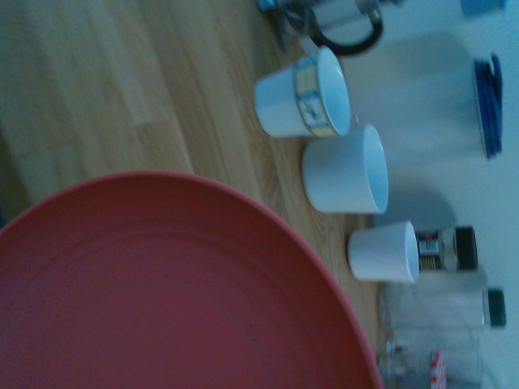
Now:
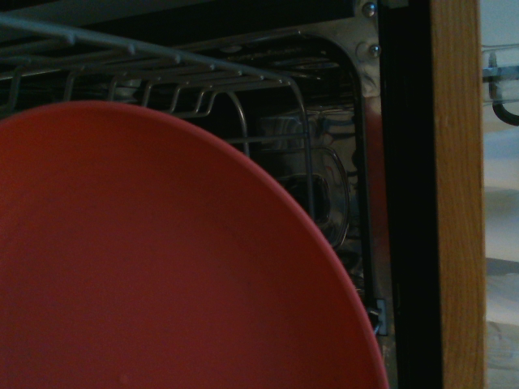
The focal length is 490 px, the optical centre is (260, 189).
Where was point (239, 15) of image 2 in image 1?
out of view
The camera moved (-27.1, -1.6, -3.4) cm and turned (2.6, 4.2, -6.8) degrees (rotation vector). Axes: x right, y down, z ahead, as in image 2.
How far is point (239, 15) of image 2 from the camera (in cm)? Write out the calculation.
In image 1: out of view, so can't triangulate
Depth ≈ 35.3 cm
